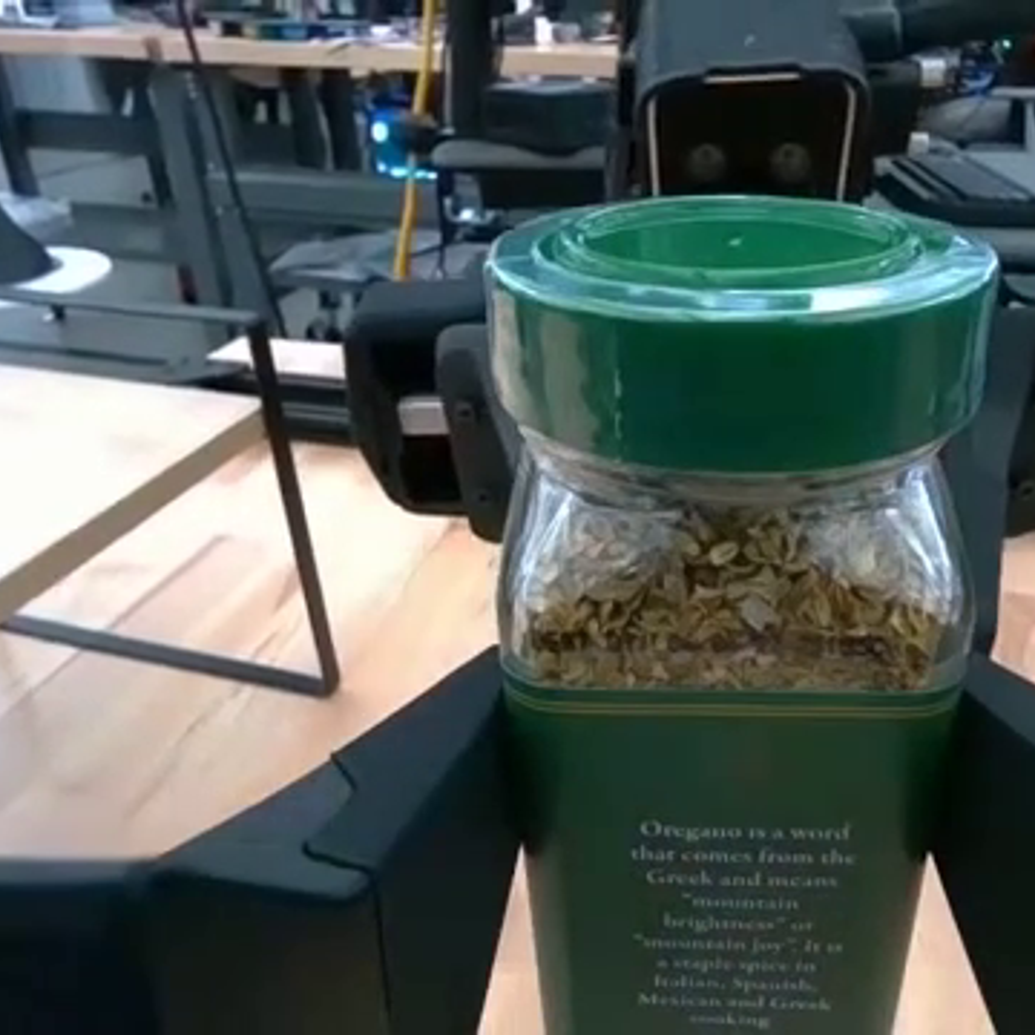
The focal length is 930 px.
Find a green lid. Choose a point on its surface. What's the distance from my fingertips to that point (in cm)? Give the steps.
Where the fingertips would meet: at (723, 689), depth ≈ 11.0 cm
Green lid: at (740, 334), depth ≈ 6.3 cm
Ahead = object depth − fingertip depth = 6.3 − 11.0 = -4.7 cm
Right of the fingertips ≈ -0.3 cm
Down from the fingertips ≈ -3.2 cm
Total distance = √(ahead² + right² + down²) = √((-4.7)² + (-0.3)² + (-3.2)²) = 5.7 cm
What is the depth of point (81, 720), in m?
0.414
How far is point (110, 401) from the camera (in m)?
0.354
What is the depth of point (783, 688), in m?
0.078
